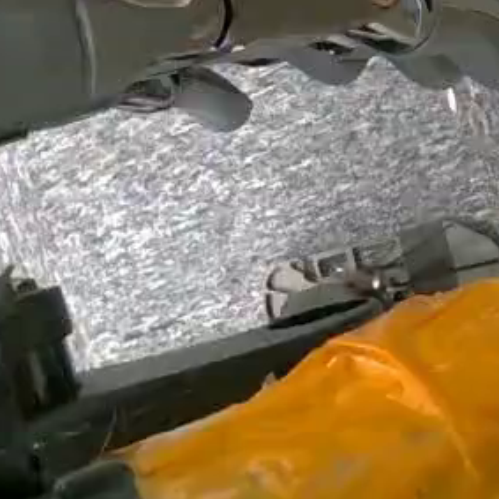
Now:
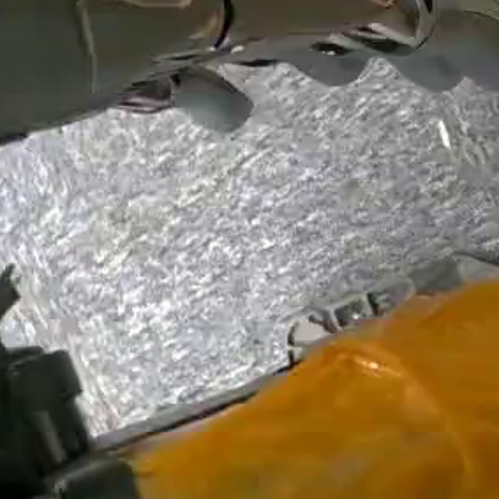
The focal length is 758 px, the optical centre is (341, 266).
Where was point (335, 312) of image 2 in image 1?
[318, 262]
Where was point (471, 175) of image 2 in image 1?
[473, 142]
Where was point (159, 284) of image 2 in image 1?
[142, 211]
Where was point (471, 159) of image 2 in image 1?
[475, 126]
